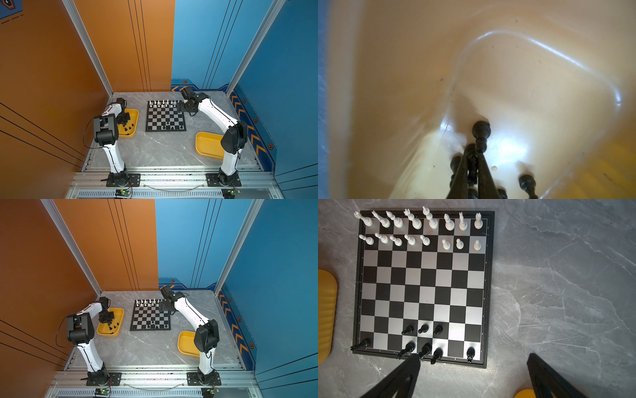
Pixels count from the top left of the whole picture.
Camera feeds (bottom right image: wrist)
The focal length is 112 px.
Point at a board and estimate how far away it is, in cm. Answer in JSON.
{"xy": [424, 281], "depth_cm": 25.1}
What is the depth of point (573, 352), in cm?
24.5
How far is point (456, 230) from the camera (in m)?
0.25
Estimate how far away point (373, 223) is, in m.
0.26
